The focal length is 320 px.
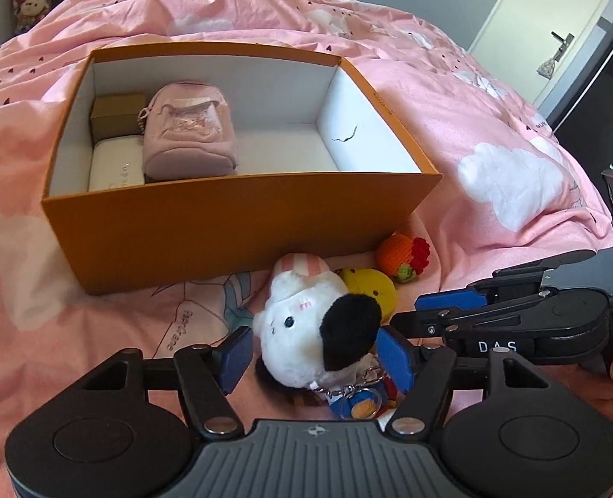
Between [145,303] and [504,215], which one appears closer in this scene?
[145,303]

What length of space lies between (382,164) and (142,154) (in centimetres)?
23.8

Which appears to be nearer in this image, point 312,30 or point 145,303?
point 145,303

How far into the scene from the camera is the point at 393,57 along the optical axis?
63.0cm

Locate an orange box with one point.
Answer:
(228, 237)

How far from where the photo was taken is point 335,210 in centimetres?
24.3

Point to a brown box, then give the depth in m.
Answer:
(117, 110), 0.259 m

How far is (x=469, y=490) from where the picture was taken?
0.127ft

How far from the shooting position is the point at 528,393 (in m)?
0.06

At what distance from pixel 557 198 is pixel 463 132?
149mm

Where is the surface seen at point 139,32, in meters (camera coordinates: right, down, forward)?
(-0.331, -0.426, 0.453)

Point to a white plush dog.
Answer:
(300, 334)

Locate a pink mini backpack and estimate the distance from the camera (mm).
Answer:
(189, 133), 267 mm

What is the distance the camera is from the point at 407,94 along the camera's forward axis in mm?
390

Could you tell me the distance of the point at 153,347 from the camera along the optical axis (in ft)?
0.69

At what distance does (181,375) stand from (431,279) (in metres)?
0.29

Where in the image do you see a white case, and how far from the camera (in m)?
[117, 167], 0.258 m

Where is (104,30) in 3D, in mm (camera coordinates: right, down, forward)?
(-383, -415, 400)

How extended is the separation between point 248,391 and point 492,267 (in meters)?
0.27

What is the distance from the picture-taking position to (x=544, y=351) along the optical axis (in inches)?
4.18

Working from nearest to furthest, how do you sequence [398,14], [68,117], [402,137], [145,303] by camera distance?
[68,117]
[145,303]
[402,137]
[398,14]

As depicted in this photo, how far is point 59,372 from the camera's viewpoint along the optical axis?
0.14 metres
